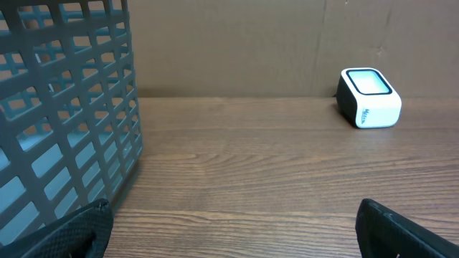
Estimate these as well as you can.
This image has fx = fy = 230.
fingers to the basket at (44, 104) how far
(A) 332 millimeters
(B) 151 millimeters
(B)
